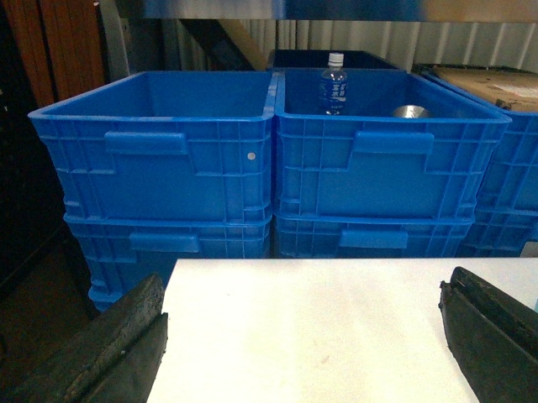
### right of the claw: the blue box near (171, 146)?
No.

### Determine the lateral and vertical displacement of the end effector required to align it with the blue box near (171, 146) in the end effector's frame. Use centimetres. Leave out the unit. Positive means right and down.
(-13.5, 7.6)

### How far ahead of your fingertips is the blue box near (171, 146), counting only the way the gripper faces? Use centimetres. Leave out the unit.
32.5

